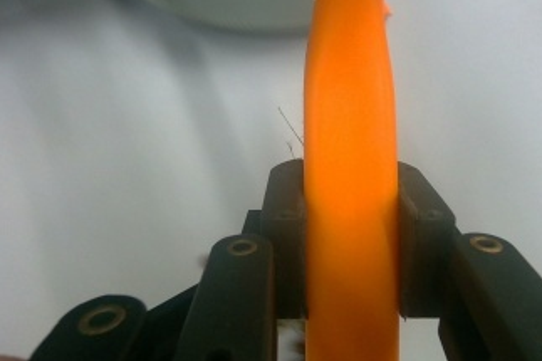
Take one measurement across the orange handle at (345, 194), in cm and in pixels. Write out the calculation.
Real size: about 1.8 cm
Opposite edges: (306, 194), (396, 194)
Size in the image = 396 - 306 = 90 px
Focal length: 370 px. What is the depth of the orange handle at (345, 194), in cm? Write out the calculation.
Depth = focal length * real size / size in the image = 370 * 1.8 / 90 = 7.4 cm
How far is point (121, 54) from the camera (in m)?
0.214
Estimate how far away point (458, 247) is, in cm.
6.9
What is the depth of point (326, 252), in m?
0.071
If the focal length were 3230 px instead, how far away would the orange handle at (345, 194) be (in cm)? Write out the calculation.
Depth = focal length * real size / size in the image = 3230 * 1.8 / 90 = 64.6 cm
